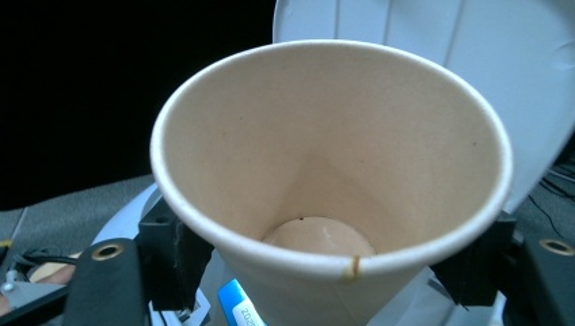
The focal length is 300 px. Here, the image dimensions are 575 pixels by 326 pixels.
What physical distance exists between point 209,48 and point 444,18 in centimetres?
131.4

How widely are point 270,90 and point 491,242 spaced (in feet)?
0.242

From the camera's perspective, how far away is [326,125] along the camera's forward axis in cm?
11.4

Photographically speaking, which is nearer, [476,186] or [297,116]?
[476,186]

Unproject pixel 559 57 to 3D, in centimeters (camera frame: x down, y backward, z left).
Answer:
(-3.6, -10.0, -9.3)

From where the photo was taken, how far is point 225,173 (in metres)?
0.096

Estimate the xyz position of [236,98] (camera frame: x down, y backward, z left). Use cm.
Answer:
(-2.0, -9.1, 1.6)

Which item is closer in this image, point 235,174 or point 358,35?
point 235,174

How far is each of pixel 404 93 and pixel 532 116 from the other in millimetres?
64

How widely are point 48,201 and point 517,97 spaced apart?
1.928m

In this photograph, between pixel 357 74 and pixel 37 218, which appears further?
pixel 37 218

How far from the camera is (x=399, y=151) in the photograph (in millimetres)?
96

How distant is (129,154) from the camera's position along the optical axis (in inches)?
57.10

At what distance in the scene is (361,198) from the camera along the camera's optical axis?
13.1 centimetres

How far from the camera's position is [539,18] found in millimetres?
102

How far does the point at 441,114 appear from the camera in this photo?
0.263ft

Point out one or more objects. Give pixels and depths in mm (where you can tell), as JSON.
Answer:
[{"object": "blue-and-white scrap", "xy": [240, 307]}, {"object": "brown paper cup", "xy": [332, 169], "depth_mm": 132}]

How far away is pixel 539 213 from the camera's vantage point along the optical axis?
4.305ft
